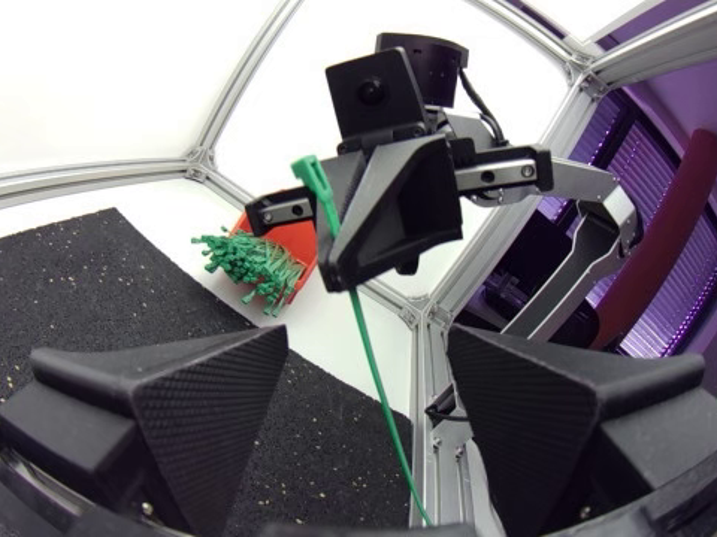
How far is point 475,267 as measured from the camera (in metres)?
0.751

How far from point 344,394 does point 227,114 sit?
0.711 metres

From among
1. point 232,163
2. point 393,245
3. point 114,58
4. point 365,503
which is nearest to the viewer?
point 393,245

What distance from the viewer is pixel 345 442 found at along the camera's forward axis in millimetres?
371

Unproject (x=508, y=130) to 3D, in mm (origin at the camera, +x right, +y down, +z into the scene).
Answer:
(349, -317, 685)

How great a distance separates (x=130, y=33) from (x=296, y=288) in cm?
52.1

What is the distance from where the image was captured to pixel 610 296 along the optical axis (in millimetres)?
1878

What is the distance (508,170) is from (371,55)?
3.57 inches

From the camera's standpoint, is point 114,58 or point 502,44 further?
point 502,44

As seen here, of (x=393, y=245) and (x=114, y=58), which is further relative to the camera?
(x=114, y=58)

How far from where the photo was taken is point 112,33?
0.326 m

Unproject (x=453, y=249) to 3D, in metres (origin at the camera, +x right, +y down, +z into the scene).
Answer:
(0.226, -0.043, 0.784)

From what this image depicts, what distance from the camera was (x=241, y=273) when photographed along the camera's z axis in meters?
0.436

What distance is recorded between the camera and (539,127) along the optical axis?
26.32 inches

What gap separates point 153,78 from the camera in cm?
48.8

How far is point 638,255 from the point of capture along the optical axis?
175.7cm

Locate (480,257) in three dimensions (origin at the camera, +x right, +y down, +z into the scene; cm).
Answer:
(27.9, -2.3, 74.3)

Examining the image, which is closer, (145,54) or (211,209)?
(145,54)

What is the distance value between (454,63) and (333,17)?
0.662m

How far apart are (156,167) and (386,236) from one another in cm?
70.4

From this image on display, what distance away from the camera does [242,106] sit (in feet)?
2.479

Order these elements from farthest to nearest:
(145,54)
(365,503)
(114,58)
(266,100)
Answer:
(266,100)
(145,54)
(114,58)
(365,503)

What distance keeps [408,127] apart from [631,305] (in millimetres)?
2372
